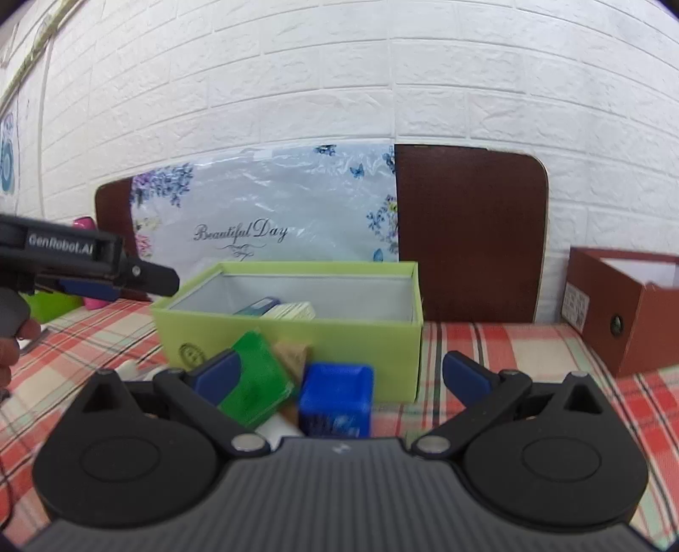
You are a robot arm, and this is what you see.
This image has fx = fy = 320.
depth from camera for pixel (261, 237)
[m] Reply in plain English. The depth of pixel (261, 237) is 0.459 meters.
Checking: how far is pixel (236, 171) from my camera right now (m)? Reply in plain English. Seen from the camera, pixel (236, 171) lies at a depth of 0.440 meters.
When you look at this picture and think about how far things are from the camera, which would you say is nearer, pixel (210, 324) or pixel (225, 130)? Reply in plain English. The nearer to the camera, of pixel (210, 324) and pixel (225, 130), is pixel (210, 324).
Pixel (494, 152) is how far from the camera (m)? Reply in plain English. Pixel (494, 152) is at a depth of 0.357 meters.
